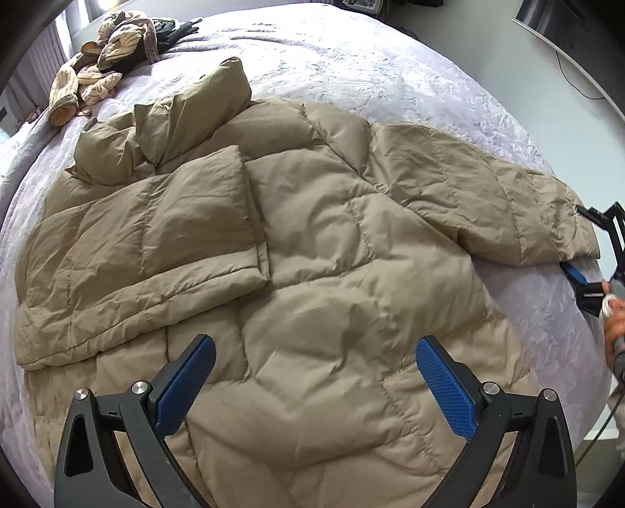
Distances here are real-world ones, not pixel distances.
Straight-line distance, the spot at pixel [464, 143] to the spot at pixel [195, 323]: 12.6 inches.
The depth of the spot at pixel [128, 252] is 5.6 inches.
Between the spot at pixel [415, 416] and the spot at pixel [464, 143], the object deeper in the scene is the spot at pixel [464, 143].
The z-distance from the camera to the spot at pixel [195, 323] is 5.4 inches.
Comparing the spot at pixel [228, 88] with the spot at pixel [415, 332], the object at greater depth is the spot at pixel [228, 88].
The estimated distance from the spot at pixel [415, 416] to the spot at pixel [415, 332] is 2.2 inches.
